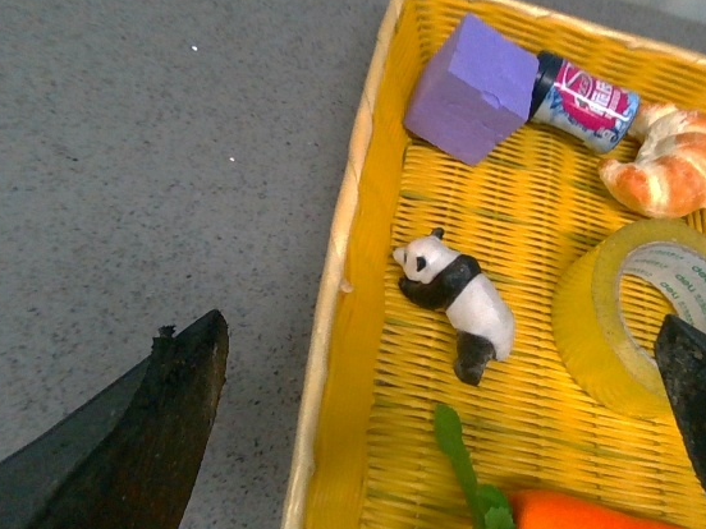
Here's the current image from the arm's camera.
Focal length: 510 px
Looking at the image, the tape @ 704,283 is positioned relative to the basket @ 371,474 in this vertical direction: up.
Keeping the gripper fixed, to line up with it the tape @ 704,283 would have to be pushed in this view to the left.
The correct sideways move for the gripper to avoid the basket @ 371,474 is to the right.
